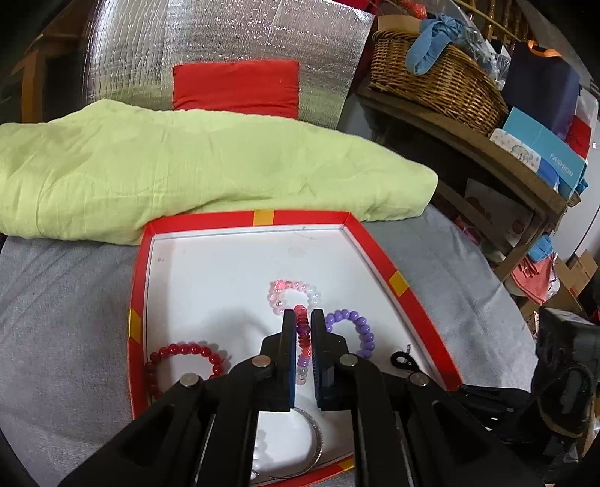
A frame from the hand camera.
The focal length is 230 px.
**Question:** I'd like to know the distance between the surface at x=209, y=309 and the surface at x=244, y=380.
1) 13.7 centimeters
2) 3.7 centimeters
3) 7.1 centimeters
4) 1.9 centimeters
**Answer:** 1

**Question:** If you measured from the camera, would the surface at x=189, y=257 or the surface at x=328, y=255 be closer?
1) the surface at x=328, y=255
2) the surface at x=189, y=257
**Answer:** 2

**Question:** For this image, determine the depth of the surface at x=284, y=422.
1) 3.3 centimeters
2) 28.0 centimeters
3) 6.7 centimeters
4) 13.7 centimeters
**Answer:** 4

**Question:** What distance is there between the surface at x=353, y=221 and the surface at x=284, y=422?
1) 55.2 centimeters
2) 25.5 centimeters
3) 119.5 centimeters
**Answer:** 2

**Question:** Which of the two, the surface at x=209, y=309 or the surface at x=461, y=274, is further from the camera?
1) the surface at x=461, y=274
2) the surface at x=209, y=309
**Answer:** 1

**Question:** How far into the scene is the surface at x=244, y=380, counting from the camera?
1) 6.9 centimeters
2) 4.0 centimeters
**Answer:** 1

